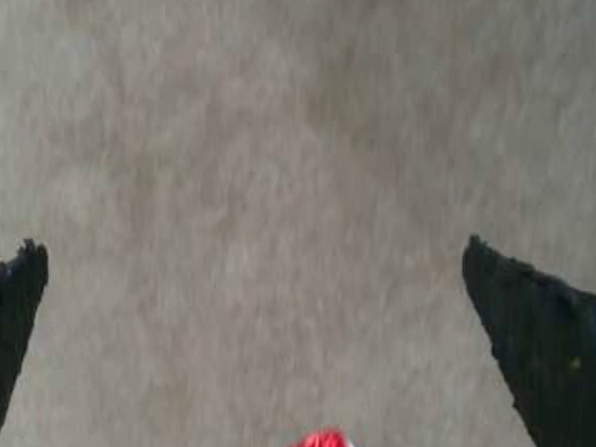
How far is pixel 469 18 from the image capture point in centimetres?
55.1

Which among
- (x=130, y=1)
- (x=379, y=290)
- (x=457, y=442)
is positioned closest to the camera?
(x=457, y=442)

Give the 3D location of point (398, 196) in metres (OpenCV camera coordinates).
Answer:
(0.082, -0.017, 0.454)

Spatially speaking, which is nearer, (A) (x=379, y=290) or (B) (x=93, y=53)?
(A) (x=379, y=290)

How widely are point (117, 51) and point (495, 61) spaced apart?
1.249 feet

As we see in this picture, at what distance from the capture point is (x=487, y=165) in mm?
468

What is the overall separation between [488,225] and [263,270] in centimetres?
18.2

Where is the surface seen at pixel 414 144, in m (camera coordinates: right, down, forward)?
(0.100, -0.052, 0.479)

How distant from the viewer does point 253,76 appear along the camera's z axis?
1.712 feet

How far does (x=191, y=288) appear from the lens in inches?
16.19

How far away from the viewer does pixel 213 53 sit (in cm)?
53.7

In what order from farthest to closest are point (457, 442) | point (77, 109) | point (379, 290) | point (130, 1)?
point (130, 1) > point (77, 109) > point (379, 290) > point (457, 442)

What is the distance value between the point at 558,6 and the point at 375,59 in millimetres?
183

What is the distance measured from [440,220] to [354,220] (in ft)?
0.226

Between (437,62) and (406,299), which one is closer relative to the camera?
(406,299)

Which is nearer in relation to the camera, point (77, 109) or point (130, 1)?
point (77, 109)

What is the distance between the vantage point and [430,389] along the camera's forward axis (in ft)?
1.236

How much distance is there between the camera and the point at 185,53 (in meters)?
0.538

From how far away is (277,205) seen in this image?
1.475ft

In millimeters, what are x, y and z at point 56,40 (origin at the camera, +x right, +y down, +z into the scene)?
(-274, -157, 554)

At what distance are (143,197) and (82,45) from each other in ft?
0.624

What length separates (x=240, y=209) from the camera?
0.447 meters

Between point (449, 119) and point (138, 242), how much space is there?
29.0 cm
